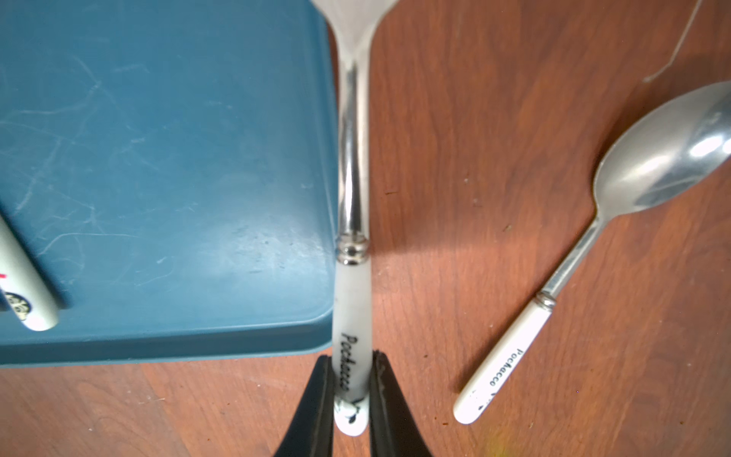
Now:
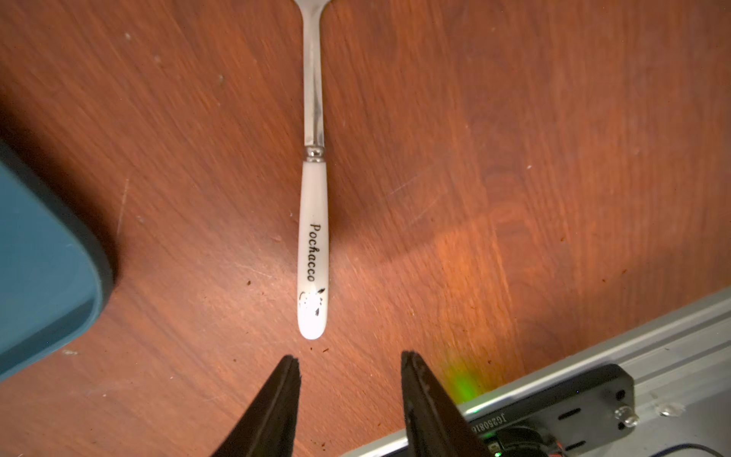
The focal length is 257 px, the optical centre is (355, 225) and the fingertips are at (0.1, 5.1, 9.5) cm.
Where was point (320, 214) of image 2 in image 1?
[527, 344]
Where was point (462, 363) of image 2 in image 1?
out of view
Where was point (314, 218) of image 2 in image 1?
[521, 344]
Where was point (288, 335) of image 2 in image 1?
[425, 402]
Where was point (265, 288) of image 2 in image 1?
[434, 365]
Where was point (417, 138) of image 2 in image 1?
[618, 314]
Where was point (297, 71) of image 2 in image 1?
[565, 244]
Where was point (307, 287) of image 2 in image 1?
[482, 387]
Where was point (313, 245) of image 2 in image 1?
[509, 362]
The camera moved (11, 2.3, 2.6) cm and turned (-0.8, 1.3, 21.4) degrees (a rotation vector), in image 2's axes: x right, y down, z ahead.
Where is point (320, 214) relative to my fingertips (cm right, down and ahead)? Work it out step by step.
In image 1: (527, 344)
Lens distortion: small
Without the rotation = (527, 344) rotated by (0.8, -1.3, -21.4) degrees = (548, 270)
Parallax in x = 548 - 320 = 228 px
Pixels from centre = 548 - 355 = 193 px
Depth = (focal length · move right - pixels from centre · move ahead) / parallax = (257 · 11 - 193 · 2.6) / 228 = (2827 - 501.8) / 228 = 2325.2 / 228 = 10.2 cm
Right of the camera = (x - centre x) · depth / focal length = (320 - 355) · 10.2 / 257 = -1.4 cm
Down from the camera = (y - centre y) · depth / focal length = (214 - 225) · 10.2 / 257 = -0.4 cm
From the fingertips = (right, down, depth) - fingertips = (-1.4, -0.4, 10.2) - (0.1, 5.1, 9.5) = (-1.5, -5.5, 0.7) cm
Between the fingers? no
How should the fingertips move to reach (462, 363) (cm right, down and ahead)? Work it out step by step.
In image 1: out of view, so can't triangulate
Depth ≈ 15.7 cm
Right of the camera ≈ 6.5 cm
Down from the camera ≈ 7.9 cm
From the fingertips = (right, down, depth) - fingertips = (6.5, 7.9, 15.7) - (0.1, 5.1, 9.5) = (6.4, 2.8, 6.2) cm
Between the fingers? no
